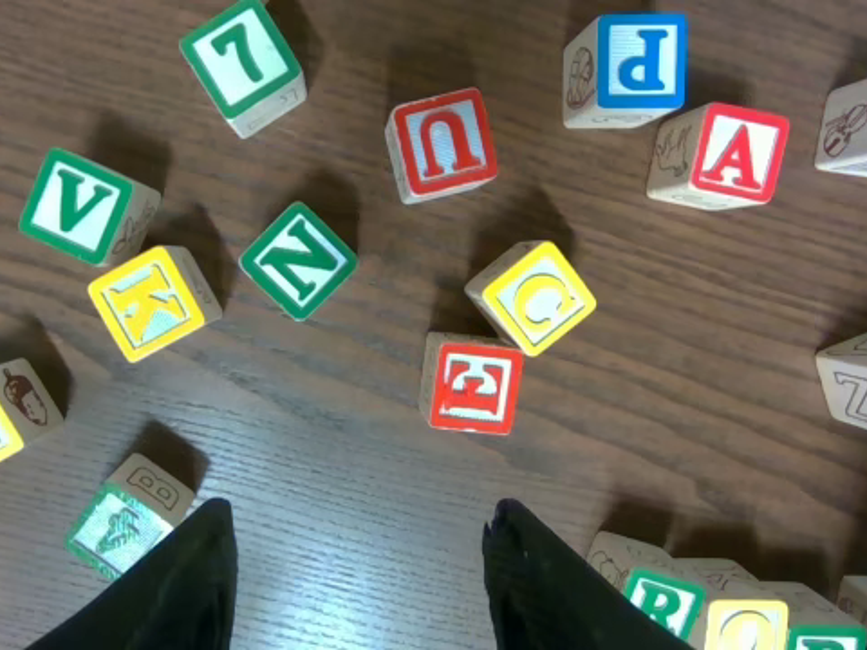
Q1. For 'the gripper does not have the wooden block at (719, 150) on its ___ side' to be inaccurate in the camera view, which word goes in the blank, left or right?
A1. right

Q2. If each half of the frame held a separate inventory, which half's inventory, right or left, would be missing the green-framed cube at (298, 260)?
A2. right

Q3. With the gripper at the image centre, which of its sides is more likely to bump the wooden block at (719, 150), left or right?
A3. right

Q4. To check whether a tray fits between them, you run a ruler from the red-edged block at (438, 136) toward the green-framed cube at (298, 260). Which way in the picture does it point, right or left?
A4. left

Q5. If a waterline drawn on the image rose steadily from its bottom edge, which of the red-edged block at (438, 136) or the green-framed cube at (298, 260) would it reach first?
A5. the green-framed cube

